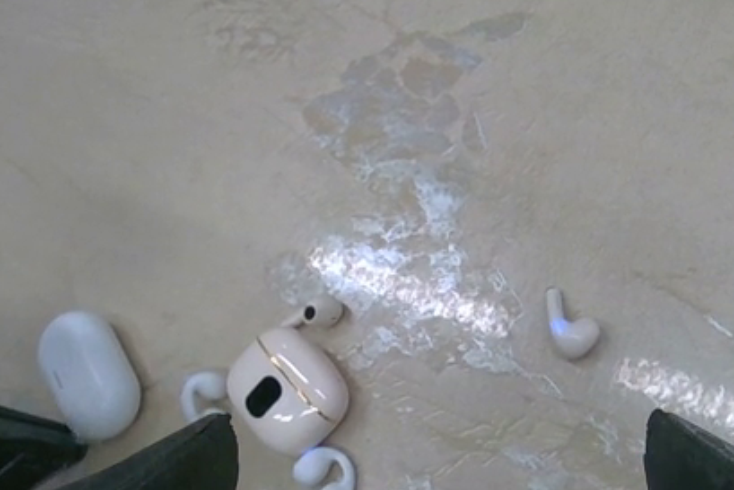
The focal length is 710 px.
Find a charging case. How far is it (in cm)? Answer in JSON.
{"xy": [289, 393], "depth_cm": 29.3}
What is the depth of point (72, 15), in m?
0.413
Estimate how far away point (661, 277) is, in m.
0.282
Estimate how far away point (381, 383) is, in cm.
30.7
